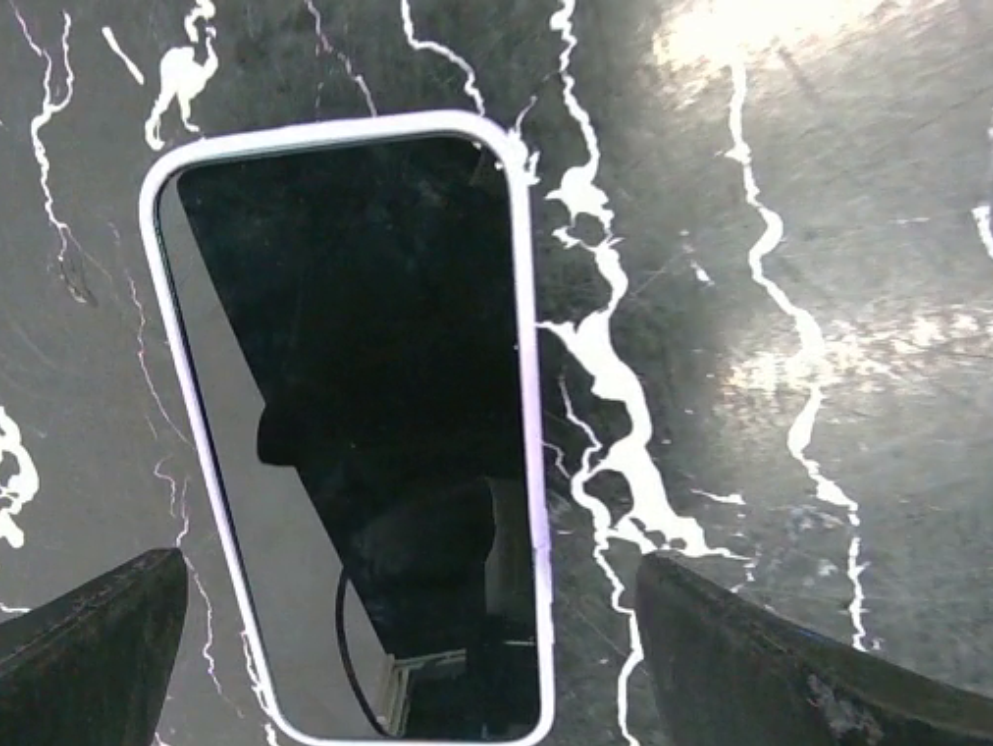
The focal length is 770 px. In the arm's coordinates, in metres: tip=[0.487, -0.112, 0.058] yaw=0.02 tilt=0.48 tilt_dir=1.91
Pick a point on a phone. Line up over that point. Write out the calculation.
Phone: at (344, 264)
Going straight down, the gripper lands at: (435, 495)
Gap right in the picture ≈ -0.019 m
Gap up in the picture ≈ 0.052 m
Picture right, in the arm's axes = (cos(yaw), sin(yaw)) = (cos(0.02), sin(0.02)) = (1.000, 0.020)
Picture up, in the arm's axes = (-sin(yaw), cos(yaw)) = (-0.020, 1.000)
Move = gap right * picture right + gap up * picture up = -0.019 * (1.000, 0.020) + 0.052 * (-0.020, 1.000) = (-0.020, 0.052) m
Target = tip + move = (0.487, -0.112) + (-0.020, 0.052) = (0.467, -0.060) m
Distance to move = sqrt((-0.020)^2 + 0.052^2) = 0.056 m
Lined up to begin with (within 0.02 m)? 0.056 >= 0.02, so no
